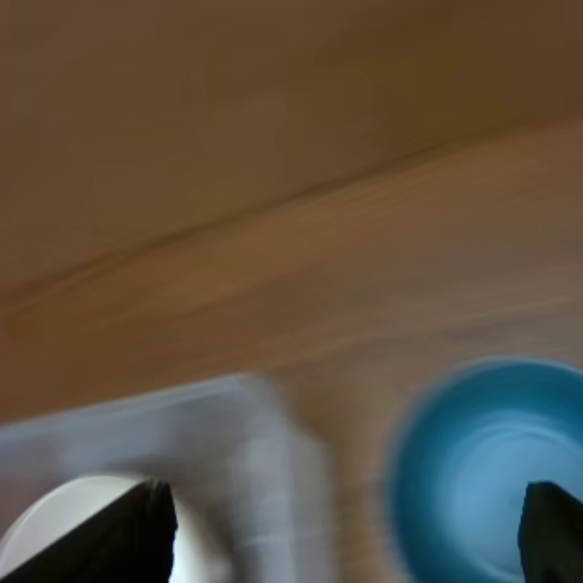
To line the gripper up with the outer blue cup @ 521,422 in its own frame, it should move 130 mm to the right and 171 mm down.
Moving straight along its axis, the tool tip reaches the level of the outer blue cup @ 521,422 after 262 mm.
